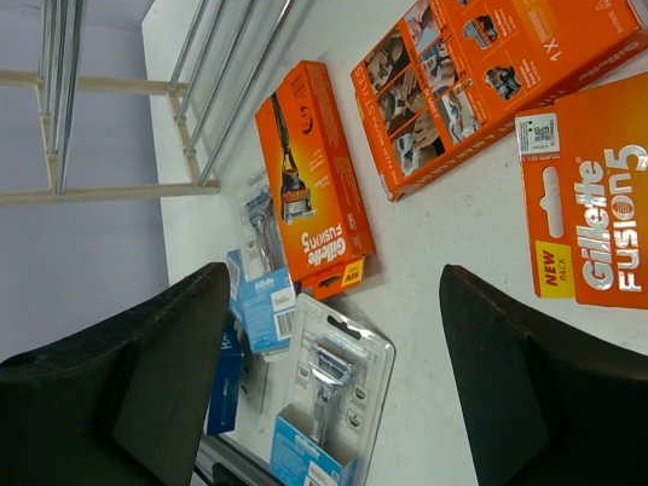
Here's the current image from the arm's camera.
How far should you strafe to line up with the small blister pack at (x=341, y=362)? Measure in cm. Digits only. Positive means left. -0.8
Am I, at my fingertips, closer than 36 centimetres to the orange pack at (x=319, y=206)? Yes.
What's the approach distance from the fingertips to the small blister pack at (x=341, y=362)? Measure in cm. Digits only. 7.1
